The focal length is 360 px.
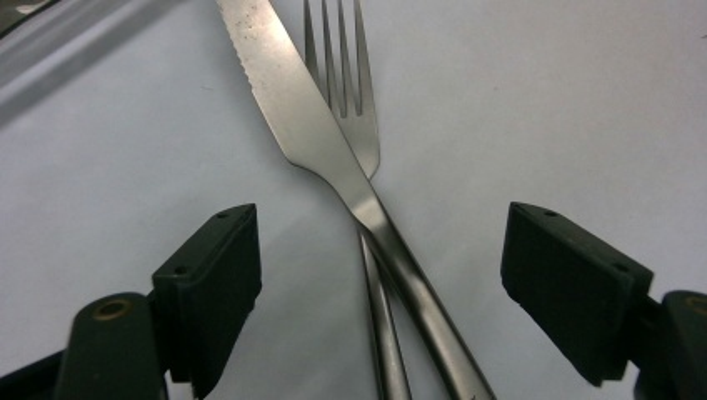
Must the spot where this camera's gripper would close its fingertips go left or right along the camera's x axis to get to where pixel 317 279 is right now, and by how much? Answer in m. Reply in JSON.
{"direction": "left", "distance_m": 0.022}

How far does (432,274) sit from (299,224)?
0.05 m

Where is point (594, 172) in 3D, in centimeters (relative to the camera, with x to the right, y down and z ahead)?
(9.6, -1.1, 14.3)

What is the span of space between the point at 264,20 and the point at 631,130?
0.15m

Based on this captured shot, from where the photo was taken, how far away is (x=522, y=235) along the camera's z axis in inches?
3.49

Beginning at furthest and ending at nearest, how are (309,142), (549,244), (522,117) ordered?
(522,117) > (309,142) > (549,244)

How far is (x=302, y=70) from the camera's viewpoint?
119 millimetres

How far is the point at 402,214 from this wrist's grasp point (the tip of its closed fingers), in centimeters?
2.3

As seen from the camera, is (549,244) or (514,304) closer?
(549,244)

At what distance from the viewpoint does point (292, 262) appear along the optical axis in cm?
12.9

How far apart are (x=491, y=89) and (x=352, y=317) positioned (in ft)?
0.34

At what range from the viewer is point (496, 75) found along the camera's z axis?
0.14 metres

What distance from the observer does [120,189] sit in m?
0.12

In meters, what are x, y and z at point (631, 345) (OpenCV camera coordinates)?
(0.053, 0.028, 0.068)

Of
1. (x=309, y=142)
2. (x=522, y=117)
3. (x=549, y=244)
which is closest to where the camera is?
(x=549, y=244)

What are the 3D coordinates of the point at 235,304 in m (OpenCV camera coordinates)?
(-0.026, 0.023, 0.080)

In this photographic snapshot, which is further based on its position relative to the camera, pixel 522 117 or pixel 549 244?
pixel 522 117

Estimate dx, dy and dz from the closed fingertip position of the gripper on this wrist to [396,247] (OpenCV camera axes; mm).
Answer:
(5, 8, 9)

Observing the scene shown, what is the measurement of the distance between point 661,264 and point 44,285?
22.7cm

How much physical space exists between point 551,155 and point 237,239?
4.87 inches

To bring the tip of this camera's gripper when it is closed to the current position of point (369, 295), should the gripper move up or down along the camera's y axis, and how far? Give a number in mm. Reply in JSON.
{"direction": "down", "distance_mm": 26}

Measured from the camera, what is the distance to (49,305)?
0.392ft

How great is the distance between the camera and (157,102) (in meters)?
0.13

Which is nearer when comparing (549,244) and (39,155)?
(549,244)

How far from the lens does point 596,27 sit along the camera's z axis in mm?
149

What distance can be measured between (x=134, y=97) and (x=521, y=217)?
13.2cm

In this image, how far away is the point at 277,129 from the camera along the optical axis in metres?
0.12
